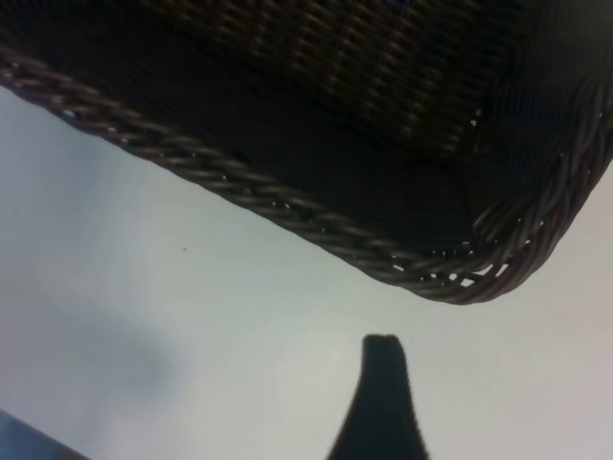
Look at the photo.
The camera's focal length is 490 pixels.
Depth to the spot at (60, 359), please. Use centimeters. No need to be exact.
34 cm.

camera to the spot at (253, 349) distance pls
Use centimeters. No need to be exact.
32 cm.

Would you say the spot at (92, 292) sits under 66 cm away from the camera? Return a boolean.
True

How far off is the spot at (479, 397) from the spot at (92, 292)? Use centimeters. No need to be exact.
26 cm.

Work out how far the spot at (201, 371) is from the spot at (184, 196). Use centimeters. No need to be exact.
12 cm.

